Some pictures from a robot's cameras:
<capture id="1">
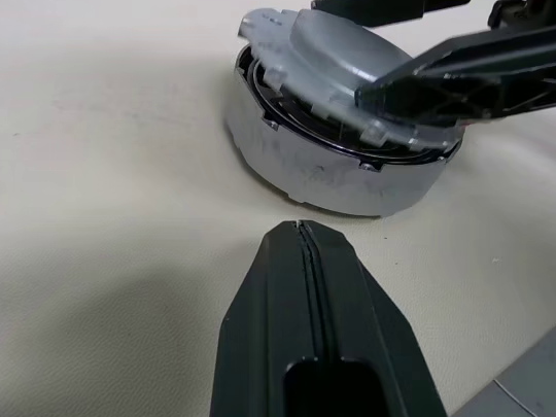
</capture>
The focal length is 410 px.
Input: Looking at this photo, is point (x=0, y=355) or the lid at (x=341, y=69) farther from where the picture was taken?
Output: lid at (x=341, y=69)
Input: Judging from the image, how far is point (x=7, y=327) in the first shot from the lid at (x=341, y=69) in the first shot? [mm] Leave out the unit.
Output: 109
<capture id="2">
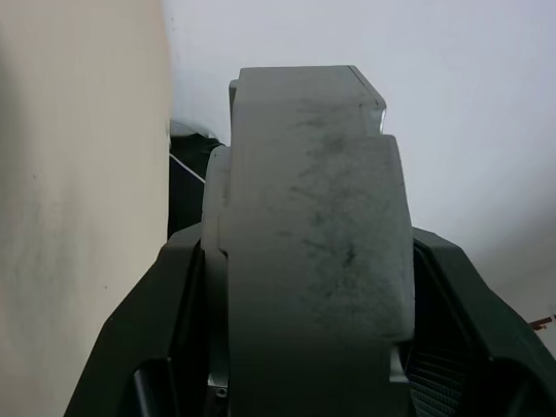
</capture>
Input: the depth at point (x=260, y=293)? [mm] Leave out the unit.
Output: 66
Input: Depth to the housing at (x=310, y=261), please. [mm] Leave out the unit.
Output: 67
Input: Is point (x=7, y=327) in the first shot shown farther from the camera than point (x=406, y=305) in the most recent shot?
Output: Yep
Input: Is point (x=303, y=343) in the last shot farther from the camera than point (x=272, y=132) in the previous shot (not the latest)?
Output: Nope
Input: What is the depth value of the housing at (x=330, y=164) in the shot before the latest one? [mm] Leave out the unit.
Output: 124
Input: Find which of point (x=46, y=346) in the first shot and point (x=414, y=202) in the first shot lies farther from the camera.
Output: point (x=414, y=202) in the first shot
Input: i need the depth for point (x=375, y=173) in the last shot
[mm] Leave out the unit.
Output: 75
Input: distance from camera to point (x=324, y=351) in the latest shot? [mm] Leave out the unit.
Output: 65
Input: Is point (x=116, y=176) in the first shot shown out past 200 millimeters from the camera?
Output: Nope
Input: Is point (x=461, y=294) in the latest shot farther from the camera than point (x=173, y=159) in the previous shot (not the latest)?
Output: Nope
